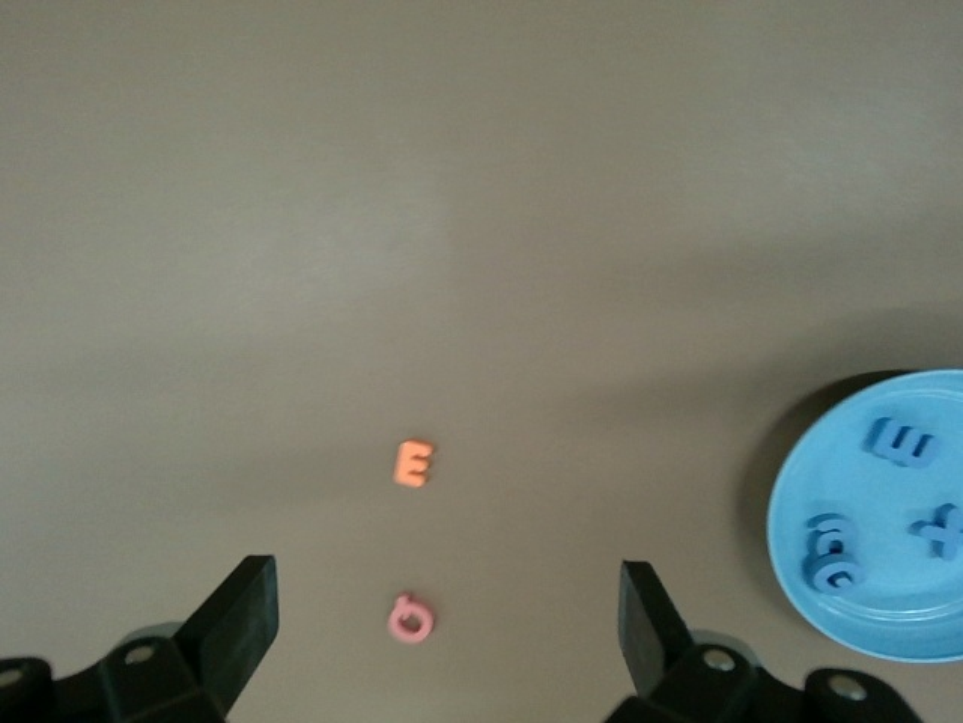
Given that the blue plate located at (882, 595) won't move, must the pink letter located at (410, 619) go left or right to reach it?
Right

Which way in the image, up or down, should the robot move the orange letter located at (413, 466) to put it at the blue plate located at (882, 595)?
Down

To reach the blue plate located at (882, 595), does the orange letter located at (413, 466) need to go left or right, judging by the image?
Right

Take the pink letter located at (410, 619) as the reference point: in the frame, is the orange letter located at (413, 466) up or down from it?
Up

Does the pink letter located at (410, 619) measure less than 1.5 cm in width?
No

